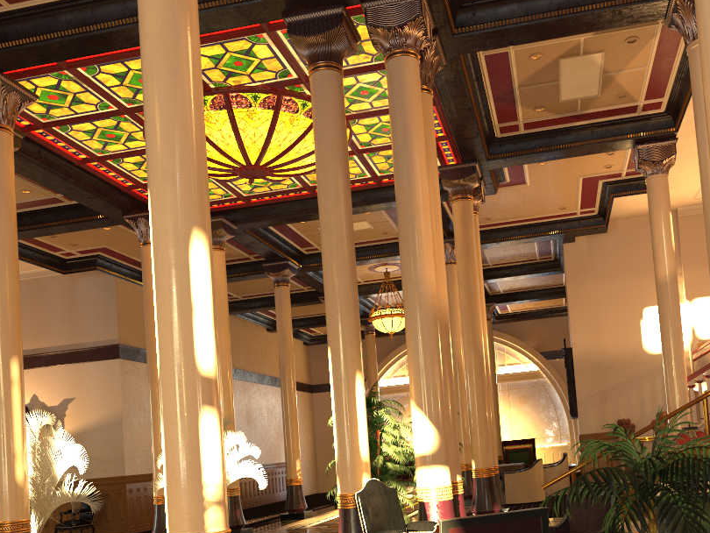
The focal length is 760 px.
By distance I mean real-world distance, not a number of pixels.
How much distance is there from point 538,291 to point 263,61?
54.0 ft

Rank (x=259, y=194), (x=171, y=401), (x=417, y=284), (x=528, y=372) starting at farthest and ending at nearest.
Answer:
(x=528, y=372), (x=259, y=194), (x=417, y=284), (x=171, y=401)

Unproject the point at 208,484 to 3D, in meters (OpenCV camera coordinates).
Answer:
(-0.83, 1.24, 4.32)

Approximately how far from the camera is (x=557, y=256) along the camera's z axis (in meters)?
20.3

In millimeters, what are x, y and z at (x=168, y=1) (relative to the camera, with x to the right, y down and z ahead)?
(-1098, -1523, 4999)

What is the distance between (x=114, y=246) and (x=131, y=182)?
392cm

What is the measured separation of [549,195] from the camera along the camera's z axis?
51.1 feet

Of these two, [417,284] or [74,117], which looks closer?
[417,284]

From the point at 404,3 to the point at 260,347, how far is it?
1902cm

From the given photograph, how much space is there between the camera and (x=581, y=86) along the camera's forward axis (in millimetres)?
11106

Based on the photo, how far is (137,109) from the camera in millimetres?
11061

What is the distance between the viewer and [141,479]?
17.8 m

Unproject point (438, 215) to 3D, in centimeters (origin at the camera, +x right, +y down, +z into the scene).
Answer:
(94, -57, 880)

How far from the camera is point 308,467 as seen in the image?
29.0m

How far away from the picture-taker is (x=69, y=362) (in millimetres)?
18238

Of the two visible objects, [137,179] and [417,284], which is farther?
[137,179]

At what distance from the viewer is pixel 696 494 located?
3.42m

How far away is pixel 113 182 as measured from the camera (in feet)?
44.4

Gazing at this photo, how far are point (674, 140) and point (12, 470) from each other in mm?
10440

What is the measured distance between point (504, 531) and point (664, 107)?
31.8ft

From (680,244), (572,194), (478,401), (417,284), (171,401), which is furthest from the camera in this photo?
(680,244)

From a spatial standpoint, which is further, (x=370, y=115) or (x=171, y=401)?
(x=370, y=115)

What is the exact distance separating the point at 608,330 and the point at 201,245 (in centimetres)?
1449
